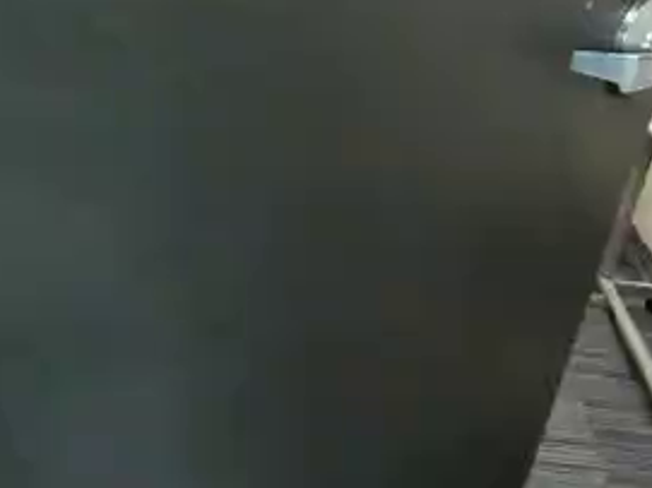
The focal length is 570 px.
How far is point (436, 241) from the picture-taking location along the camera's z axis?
548mm

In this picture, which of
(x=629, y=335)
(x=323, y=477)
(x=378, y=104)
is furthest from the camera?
(x=629, y=335)

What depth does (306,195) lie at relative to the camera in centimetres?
45.8

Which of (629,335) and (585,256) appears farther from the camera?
(629,335)

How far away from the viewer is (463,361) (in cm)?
64.4

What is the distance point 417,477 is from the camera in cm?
67.8

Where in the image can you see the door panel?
(107, 145)

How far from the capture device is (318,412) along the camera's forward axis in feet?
1.797

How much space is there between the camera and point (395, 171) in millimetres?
492

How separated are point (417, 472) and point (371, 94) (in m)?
0.454

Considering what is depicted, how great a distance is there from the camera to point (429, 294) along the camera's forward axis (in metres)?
0.570

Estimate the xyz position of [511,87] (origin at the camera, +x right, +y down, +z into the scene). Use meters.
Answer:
(0.161, -0.131, 0.530)

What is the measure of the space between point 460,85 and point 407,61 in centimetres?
6.0

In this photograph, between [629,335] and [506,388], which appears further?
[629,335]

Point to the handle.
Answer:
(641, 49)

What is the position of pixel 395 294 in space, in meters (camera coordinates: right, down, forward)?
(0.066, 0.048, 0.544)

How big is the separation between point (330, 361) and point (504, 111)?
271 millimetres

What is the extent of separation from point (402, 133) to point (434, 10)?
0.084 metres

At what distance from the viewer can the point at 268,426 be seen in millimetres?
518
